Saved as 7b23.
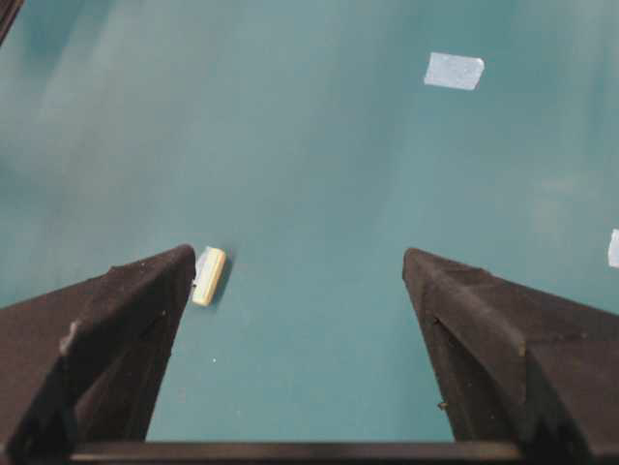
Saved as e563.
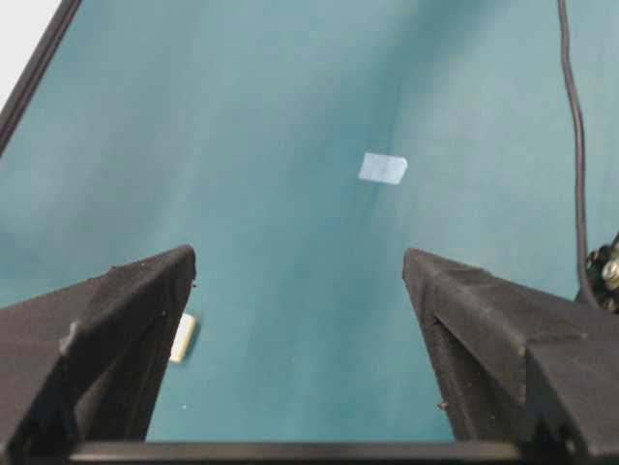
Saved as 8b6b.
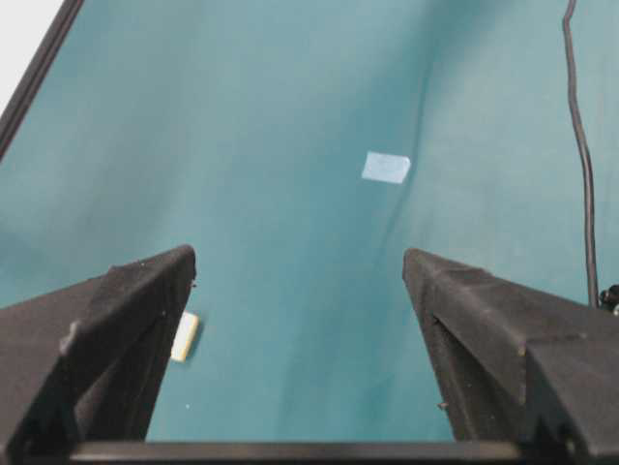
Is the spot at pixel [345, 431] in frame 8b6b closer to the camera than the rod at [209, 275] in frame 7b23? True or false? False
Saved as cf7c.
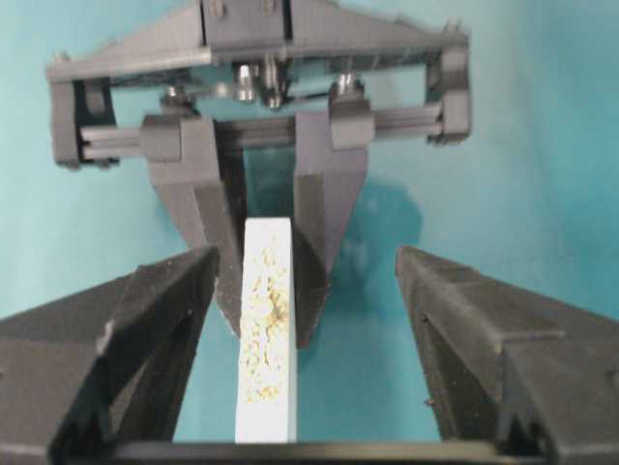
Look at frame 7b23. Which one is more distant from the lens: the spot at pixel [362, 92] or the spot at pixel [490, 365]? spot at pixel [362, 92]
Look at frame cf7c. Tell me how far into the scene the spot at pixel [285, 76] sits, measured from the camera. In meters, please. 0.222
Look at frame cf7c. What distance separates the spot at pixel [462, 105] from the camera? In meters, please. 0.210
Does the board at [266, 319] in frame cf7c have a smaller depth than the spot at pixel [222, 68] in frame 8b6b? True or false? True
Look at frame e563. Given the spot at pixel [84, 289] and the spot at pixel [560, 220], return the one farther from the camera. spot at pixel [560, 220]
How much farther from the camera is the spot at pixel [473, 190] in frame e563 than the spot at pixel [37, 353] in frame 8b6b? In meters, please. 0.296
